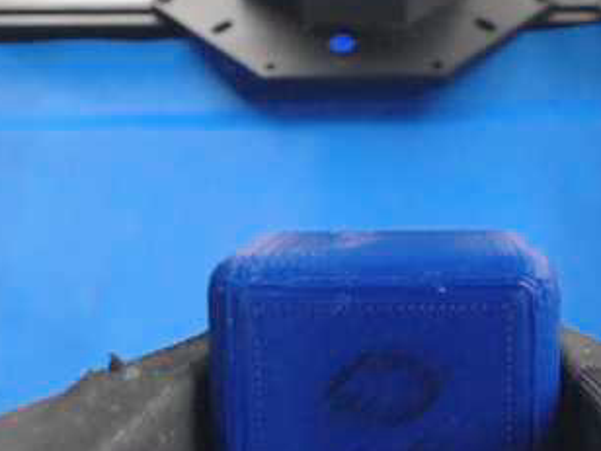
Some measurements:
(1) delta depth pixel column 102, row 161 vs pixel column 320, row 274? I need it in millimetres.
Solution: 449 millimeters
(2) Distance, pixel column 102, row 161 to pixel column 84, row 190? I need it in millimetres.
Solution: 19 millimeters
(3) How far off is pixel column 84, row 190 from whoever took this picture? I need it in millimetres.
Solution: 573 millimeters
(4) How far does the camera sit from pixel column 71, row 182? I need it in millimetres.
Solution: 576 millimeters
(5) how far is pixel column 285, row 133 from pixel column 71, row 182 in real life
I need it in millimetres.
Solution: 101 millimeters
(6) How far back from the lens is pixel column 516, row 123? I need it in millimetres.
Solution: 588 millimeters
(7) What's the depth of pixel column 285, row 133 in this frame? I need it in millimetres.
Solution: 590 millimeters
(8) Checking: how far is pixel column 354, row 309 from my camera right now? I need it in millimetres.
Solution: 134 millimeters
